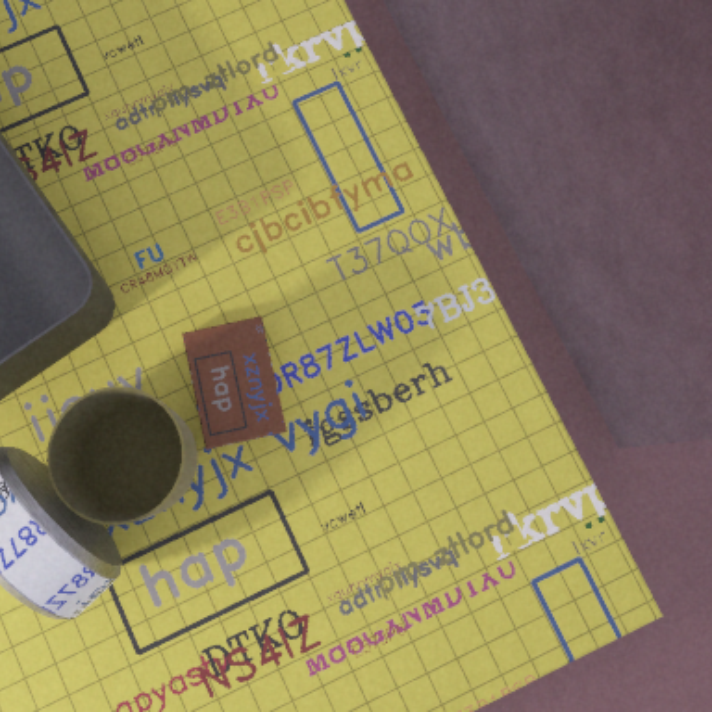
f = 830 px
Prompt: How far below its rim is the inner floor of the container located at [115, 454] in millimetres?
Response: about 56 millimeters

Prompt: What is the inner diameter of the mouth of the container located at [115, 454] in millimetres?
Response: about 61 millimeters

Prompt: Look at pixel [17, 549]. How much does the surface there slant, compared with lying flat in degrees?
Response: about 9°

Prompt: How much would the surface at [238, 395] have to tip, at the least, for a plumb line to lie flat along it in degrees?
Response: about 90°

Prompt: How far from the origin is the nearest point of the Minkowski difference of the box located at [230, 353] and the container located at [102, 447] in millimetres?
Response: about 5 millimeters

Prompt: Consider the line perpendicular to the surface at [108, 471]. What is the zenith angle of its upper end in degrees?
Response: about 0°

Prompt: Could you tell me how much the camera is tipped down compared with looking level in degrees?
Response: about 80°

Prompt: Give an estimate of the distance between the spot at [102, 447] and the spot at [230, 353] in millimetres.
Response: about 84 millimeters

